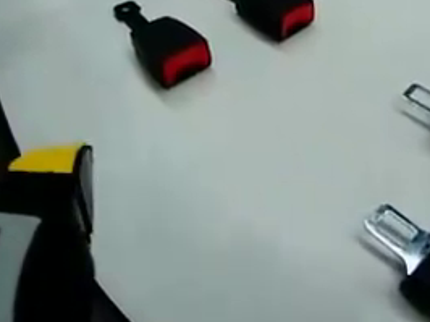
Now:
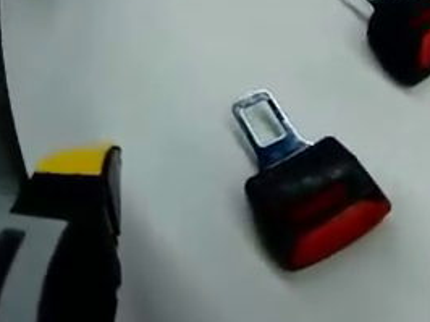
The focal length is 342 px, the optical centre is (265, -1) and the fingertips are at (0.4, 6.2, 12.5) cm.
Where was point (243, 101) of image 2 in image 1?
[370, 215]
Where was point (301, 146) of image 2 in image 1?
out of view
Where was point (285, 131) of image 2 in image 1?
[415, 230]
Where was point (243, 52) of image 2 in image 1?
[340, 173]
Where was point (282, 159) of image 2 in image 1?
[424, 254]
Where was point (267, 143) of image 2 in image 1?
[404, 244]
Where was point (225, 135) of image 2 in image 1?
[356, 248]
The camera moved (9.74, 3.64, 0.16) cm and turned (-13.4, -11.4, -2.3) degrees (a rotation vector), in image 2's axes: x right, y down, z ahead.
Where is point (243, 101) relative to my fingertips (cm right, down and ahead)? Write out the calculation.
In image 1: (370, 215)
Lens distortion: too large to triangulate
Estimated depth ≈ 16.4 cm
Right of the camera = (x - centre x) * depth / focal length = (243 - 265) * 16.4 / 342 = -1.1 cm
Down from the camera = (y - centre y) * depth / focal length = (101 - (-1)) * 16.4 / 342 = 4.9 cm
Offset = (right, down, depth) - fingertips = (-1.1, 4.9, 16.4) - (0.4, 6.2, 12.5) = (-1.5, -1.3, 3.9) cm
If I closed now, would that point be between the fingertips? no
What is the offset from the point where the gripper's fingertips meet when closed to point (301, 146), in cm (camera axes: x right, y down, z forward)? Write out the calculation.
In image 1: out of view, so can't triangulate
Estimated depth ≈ 14.1 cm
Right of the camera ≈ 1.6 cm
Down from the camera ≈ 6.5 cm
Offset = (right, down, depth) - fingertips = (1.6, 6.5, 14.1) - (0.4, 6.2, 12.5) = (1.2, 0.3, 1.6) cm
If I closed now, would that point be between the fingertips? no
